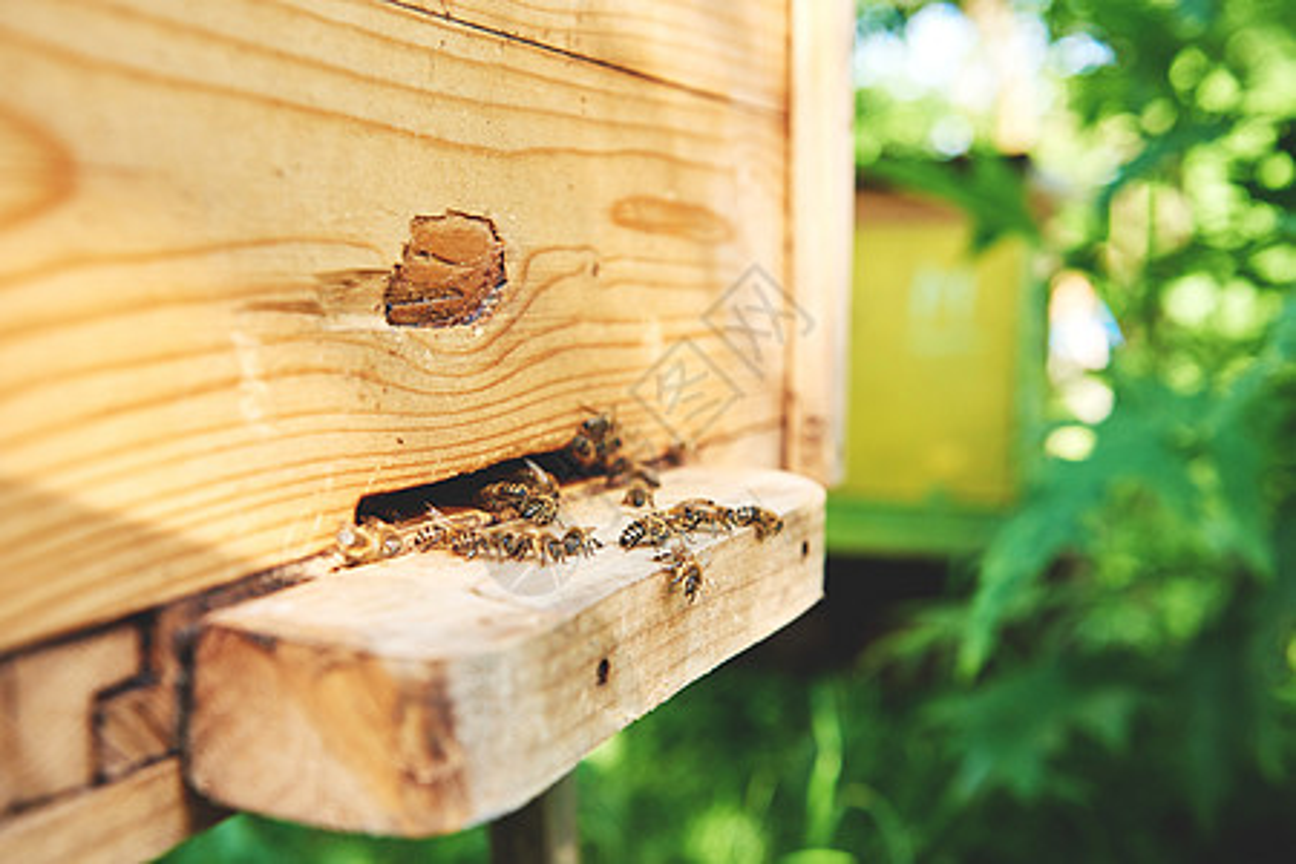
- How far does the bee on landing board at (522,496) lie from the point of view of this shot? A rough figure will do.
- The bee on landing board at (522,496) has a depth from the camera of 18 in.
- what is distance of the knot in wood at (447,272) to the camera
A rough figure will do.
- The distance between the lens and the knot in wood at (447,272) is 17 in.
- Give me the range from the camera to the spot at pixel (70,609). A rough figure will do.
- The range from the camera to the spot at pixel (70,609) is 14 in.
- Range to the hive entrance slot? A rough figure will do.
- The camera depth at the hive entrance slot is 19 in.
- Which is closer to the camera if you compare the spot at pixel (514,105) and the spot at pixel (266,50)?
- Between the spot at pixel (266,50) and the spot at pixel (514,105), the nearer to the camera turns out to be the spot at pixel (266,50).
